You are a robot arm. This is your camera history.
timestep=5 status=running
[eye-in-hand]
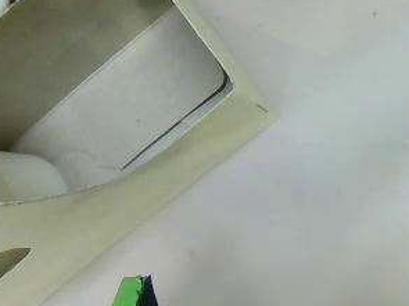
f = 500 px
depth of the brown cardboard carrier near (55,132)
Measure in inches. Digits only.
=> 11.0
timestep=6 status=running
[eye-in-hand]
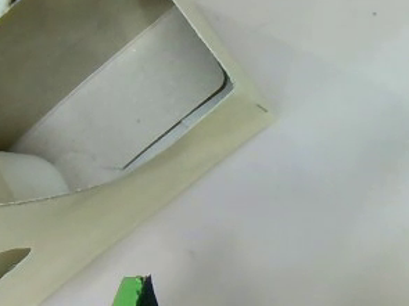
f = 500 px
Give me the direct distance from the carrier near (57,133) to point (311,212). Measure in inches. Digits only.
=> 5.8
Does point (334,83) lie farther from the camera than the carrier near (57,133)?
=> no
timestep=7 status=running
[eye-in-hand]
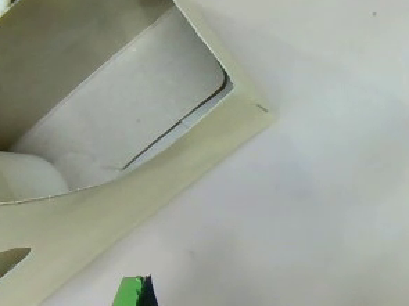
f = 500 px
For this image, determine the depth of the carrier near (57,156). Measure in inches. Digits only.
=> 10.9
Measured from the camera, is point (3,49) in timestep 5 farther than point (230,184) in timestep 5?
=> no
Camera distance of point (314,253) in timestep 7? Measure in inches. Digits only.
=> 9.1
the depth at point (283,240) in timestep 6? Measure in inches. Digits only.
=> 9.3
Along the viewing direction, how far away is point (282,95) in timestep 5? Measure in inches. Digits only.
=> 9.5
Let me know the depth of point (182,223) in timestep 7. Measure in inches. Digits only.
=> 10.0
